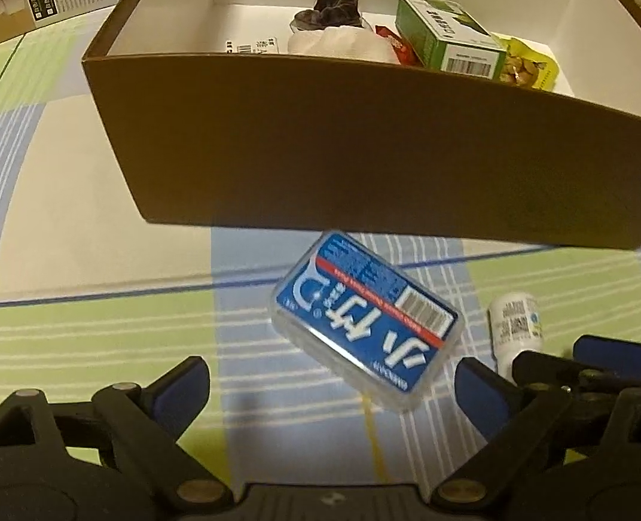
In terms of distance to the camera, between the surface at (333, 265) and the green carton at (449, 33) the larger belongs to the green carton at (449, 33).
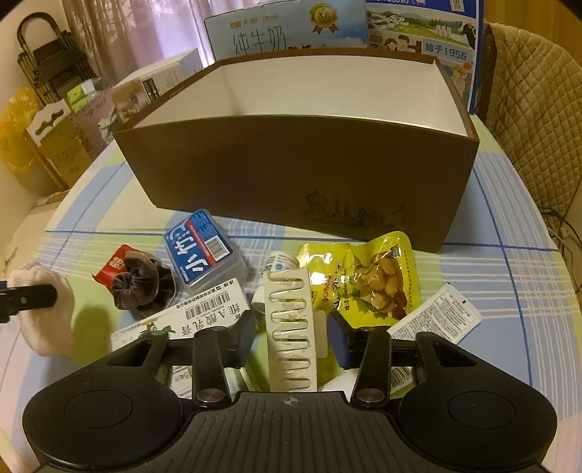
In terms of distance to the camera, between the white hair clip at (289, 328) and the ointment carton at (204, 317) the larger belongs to the ointment carton.
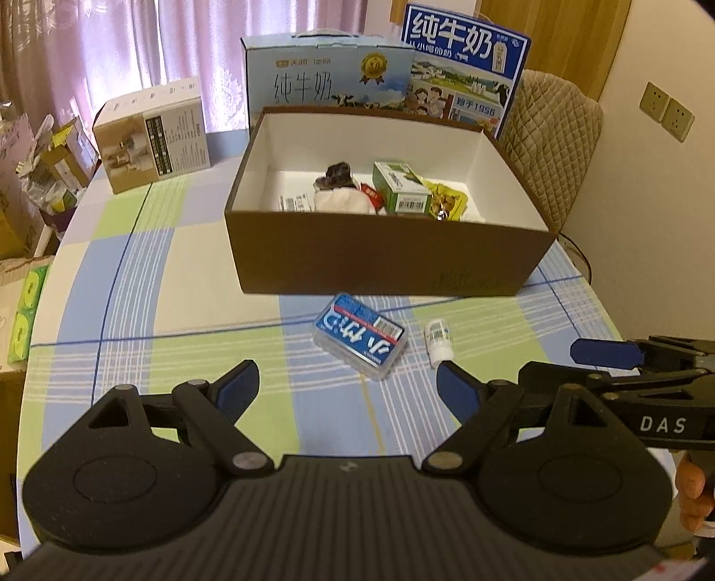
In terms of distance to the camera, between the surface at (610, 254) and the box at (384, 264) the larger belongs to the surface at (610, 254).
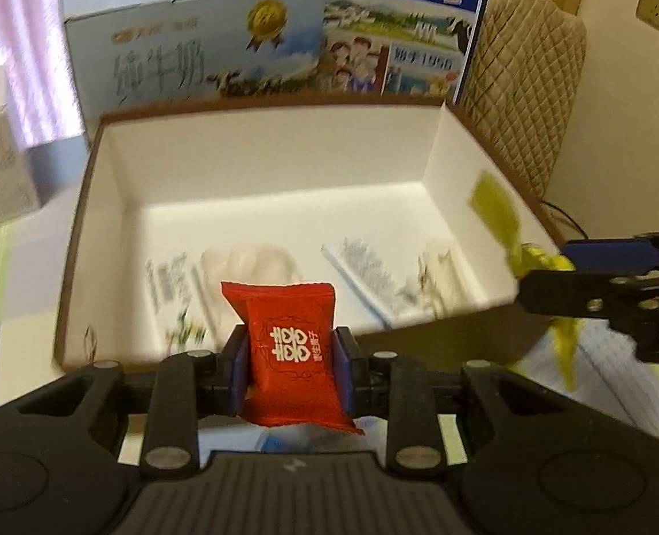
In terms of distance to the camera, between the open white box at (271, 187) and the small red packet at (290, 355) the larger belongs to the open white box.
